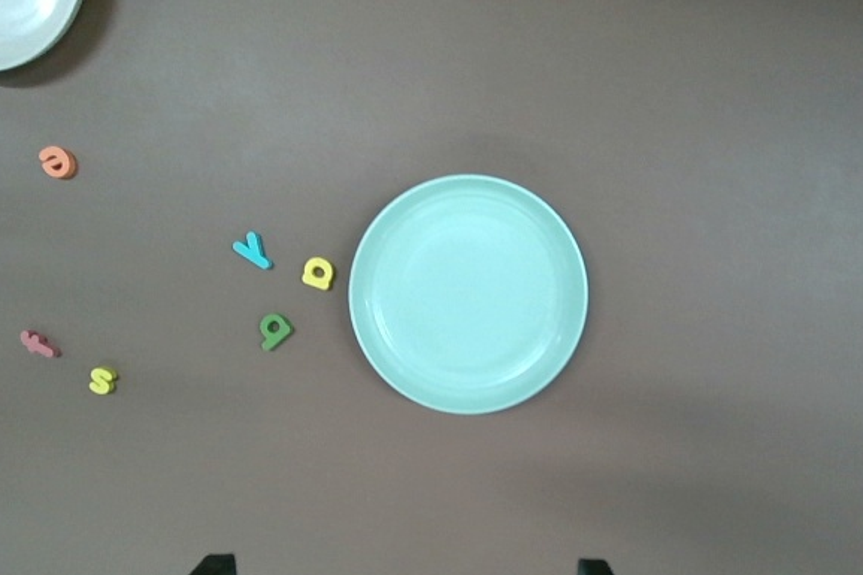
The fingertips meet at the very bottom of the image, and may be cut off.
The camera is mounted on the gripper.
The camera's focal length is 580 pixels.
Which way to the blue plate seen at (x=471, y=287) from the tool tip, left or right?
right
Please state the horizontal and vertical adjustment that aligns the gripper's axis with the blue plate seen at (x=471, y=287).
3.2 centimeters right; 8.3 centimeters up
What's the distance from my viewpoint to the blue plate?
49.9 centimeters
